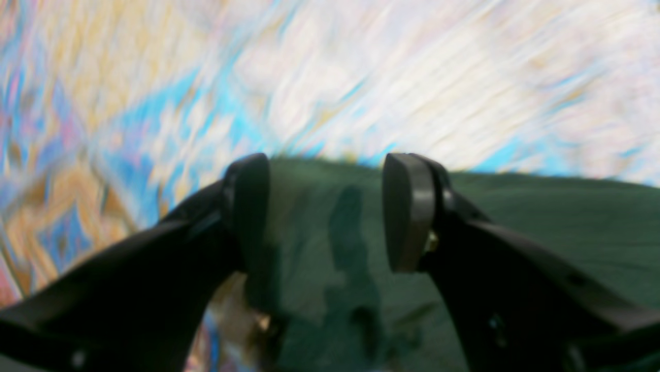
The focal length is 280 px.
**Question:** What depth would a depth sensor at the camera report for the spot at (616, 146)? [metres] Just the number.
**Answer:** 0.221

**Question:** Need depth of the spot at (210, 20) from the camera. [metres] Just the number.
**Answer:** 0.193

**Question:** Check if the spot at (475, 228) is closer to camera than the spot at (409, 39). (Y/N)
**Answer:** Y.

**Question:** Distance of the spot at (163, 80) from camera < 0.1 meters? (Y/N)
**Answer:** N.

**Question:** The spot at (422, 61) — depth? [metres] Just the number.
**Answer:** 0.209

**Question:** How far away does the spot at (498, 32) sit from the point where this was shot? [metres] Just the number.
**Answer:** 0.217

